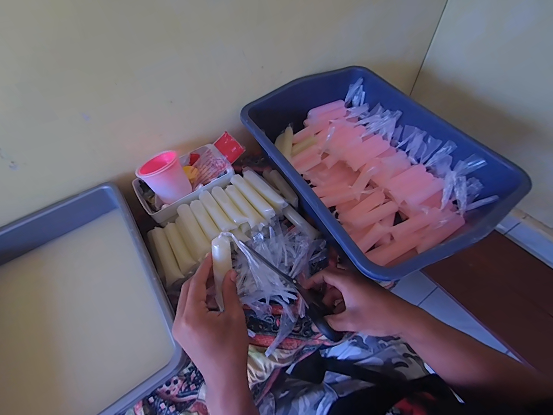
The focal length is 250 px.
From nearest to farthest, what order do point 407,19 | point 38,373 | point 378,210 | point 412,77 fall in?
point 38,373, point 378,210, point 407,19, point 412,77

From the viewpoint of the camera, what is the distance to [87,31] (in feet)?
1.202

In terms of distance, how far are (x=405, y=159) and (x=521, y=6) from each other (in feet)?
1.674

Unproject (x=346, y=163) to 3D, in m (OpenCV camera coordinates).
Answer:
(0.165, -0.104, 0.605)

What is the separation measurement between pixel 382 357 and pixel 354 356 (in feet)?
0.174

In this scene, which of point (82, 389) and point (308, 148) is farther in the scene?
point (308, 148)

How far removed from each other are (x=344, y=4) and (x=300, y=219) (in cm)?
88.6

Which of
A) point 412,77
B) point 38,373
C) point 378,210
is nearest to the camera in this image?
point 38,373

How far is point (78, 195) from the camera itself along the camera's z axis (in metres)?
0.491

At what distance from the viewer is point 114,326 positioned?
45.0cm

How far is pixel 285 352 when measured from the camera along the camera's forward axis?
16.97 inches

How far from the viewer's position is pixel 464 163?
505mm

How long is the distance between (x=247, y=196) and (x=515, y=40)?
872 millimetres

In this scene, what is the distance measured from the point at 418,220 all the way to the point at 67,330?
2.133 feet

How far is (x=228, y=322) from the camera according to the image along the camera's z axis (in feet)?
0.972

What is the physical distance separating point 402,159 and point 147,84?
55.6 centimetres

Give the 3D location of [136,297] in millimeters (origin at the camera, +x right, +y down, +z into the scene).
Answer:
(-267, 172, 486)

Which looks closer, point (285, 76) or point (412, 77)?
point (285, 76)

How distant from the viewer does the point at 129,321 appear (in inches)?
18.32

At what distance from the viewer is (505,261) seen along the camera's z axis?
0.895 meters

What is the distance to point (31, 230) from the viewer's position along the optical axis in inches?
18.24

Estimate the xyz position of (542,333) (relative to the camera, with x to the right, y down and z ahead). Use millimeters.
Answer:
(771, 365, 739)

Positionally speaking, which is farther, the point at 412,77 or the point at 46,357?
the point at 412,77
